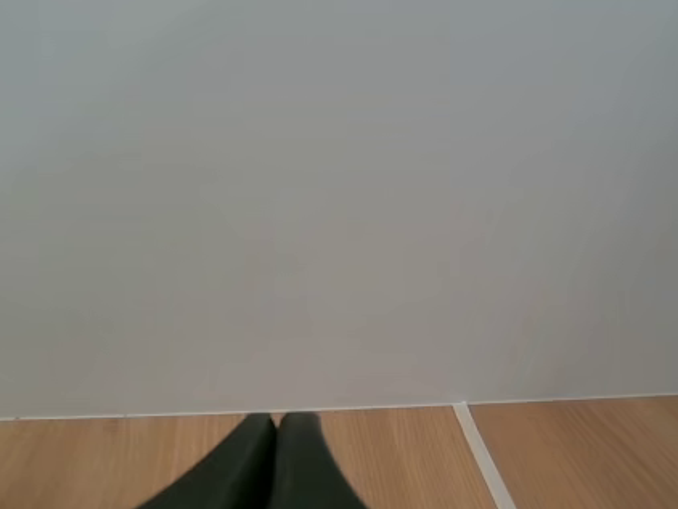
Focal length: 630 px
Depth comparison between point (386, 432) and point (20, 81): which is farther? point (386, 432)
i need the depth for point (220, 183)
In millimetres, please. 421 mm
Which is closest to the camera between point (102, 21) and point (293, 270)? point (102, 21)
From this vantage point, how far off is point (84, 291) in millimetres? 445 mm
How far would I have to move to get from point (386, 432) to point (293, 270) in a straight line in millimetres? 141 mm
please estimate depth for point (477, 135)
In millimetres, please. 418 mm
